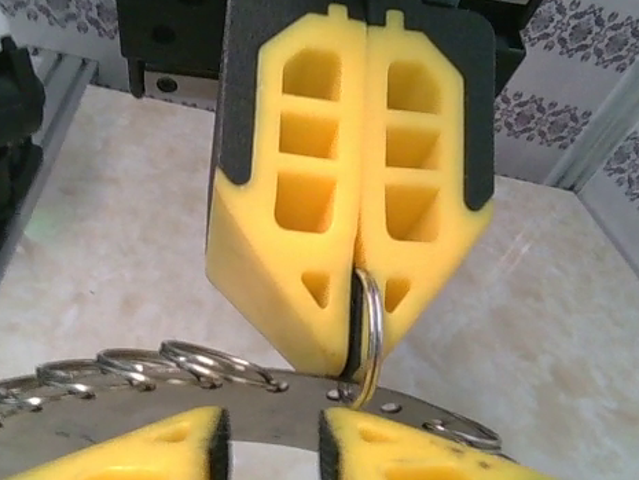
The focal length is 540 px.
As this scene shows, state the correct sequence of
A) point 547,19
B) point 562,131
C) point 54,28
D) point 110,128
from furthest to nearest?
1. point 562,131
2. point 547,19
3. point 54,28
4. point 110,128

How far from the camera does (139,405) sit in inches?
4.36

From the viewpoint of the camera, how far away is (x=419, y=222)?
0.104m

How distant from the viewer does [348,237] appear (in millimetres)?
93

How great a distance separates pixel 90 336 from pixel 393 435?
0.355 meters

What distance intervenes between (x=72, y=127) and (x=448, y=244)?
55.5 cm

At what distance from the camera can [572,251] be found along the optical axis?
71.0 centimetres

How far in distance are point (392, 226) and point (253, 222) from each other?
0.029 m

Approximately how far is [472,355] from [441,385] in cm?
5.6

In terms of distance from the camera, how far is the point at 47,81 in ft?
1.981

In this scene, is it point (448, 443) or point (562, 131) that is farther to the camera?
point (562, 131)

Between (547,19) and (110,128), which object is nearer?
(110,128)

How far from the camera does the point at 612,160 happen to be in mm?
837

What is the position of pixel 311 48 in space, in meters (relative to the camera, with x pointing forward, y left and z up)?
(0.097, 0.002, 0.035)

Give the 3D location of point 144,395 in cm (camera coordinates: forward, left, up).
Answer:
(10.8, 3.6, -3.2)

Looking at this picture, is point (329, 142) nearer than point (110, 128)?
Yes

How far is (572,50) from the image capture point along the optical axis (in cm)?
75.6

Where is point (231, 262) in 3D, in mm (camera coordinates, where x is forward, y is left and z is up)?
(99, 16, -4)

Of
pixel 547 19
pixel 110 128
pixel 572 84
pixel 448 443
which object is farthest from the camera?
pixel 572 84

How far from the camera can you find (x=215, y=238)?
99 millimetres

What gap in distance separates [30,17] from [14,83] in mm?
344

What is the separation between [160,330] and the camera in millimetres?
410

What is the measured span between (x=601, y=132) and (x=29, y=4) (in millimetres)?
807
